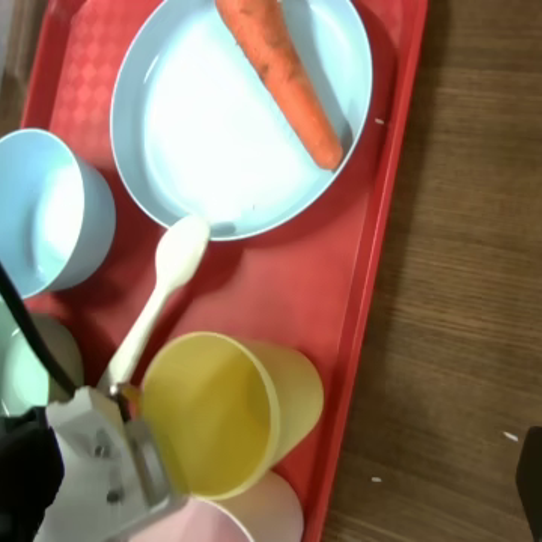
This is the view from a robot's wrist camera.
Query: Current distance from fingertips to the blue bowl at (36, 202)?
Result: 14.1 inches
Query: Going 6 inches along the direction the fingers point: short of the plate at (214, 163) still?
Result: yes
Query: How far away from the viewer does the carrot sit?
Result: 11.4 inches
Query: Exercise: find the lateral displacement from the fingertips to the yellow cup.
Result: left: 1.2 inches
Query: Looking down the gripper's axis, how far ahead of the tips is the yellow cup?
Result: 5.6 inches
Query: to point at the carrot how must the gripper move in left right and up down
Result: left: 0.4 inches and up: 2.5 inches
